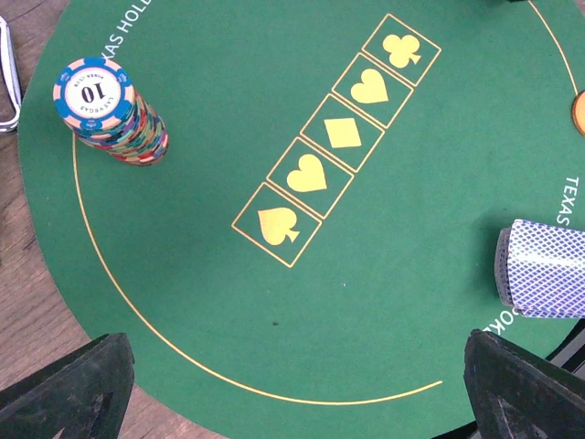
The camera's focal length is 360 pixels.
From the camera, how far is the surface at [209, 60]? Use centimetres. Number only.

28.8

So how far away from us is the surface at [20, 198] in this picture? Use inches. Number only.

10.5

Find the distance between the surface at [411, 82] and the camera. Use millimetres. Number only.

297

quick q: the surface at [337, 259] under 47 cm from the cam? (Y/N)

Y

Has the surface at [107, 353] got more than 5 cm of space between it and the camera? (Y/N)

Y

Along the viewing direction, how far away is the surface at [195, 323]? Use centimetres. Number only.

26.3

